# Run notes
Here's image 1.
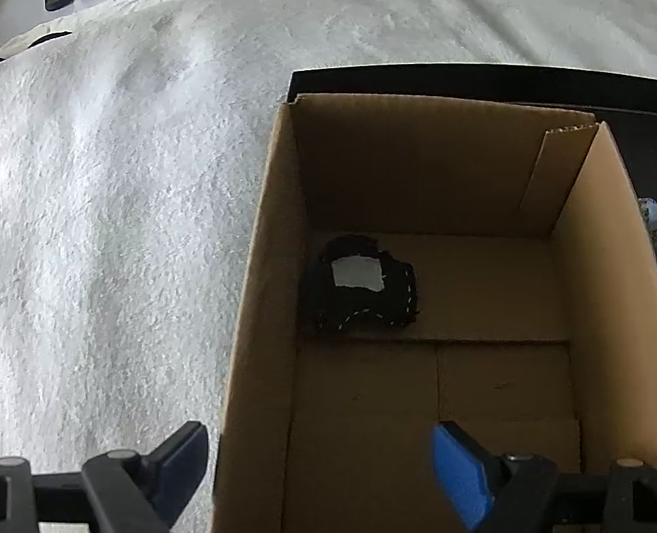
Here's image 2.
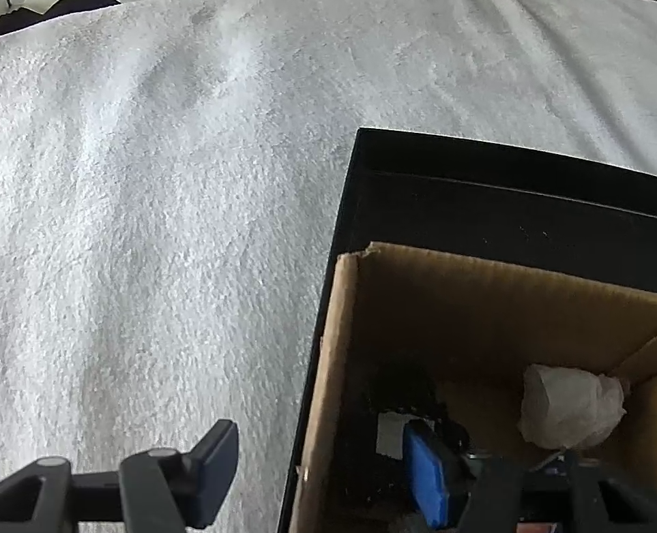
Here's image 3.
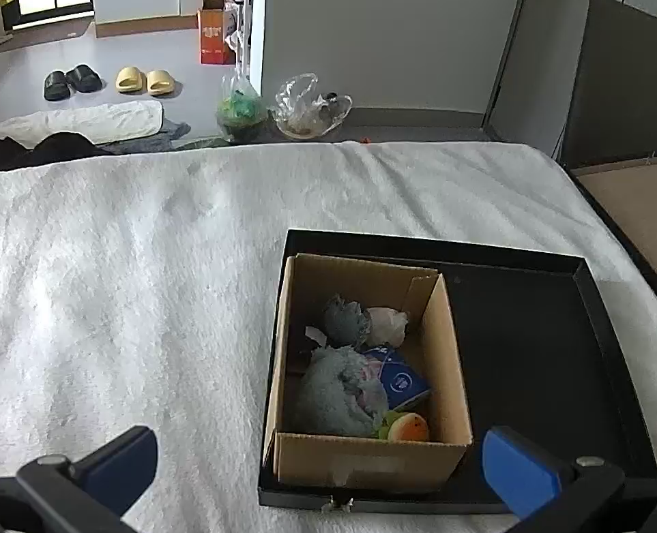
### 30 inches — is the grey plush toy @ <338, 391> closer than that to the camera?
yes

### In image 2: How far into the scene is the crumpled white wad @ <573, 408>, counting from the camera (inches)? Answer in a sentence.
That's 6.8 inches.

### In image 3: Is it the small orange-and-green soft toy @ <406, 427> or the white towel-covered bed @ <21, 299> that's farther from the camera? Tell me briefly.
Farther: the white towel-covered bed

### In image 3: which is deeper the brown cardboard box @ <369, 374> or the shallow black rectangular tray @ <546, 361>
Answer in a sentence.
The shallow black rectangular tray is more distant.

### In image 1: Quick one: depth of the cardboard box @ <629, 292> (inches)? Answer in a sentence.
I'd estimate 6.8 inches.

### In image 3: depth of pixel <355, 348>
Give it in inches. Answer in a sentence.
It's 18.3 inches away.

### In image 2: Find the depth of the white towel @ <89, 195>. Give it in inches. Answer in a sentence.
The depth is 11.8 inches.

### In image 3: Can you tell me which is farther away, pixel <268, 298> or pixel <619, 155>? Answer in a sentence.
My answer is pixel <619, 155>.

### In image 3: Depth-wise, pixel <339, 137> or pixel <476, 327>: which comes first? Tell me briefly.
Closer: pixel <476, 327>

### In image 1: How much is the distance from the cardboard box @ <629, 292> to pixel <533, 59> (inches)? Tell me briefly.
Looks like 11.0 inches.

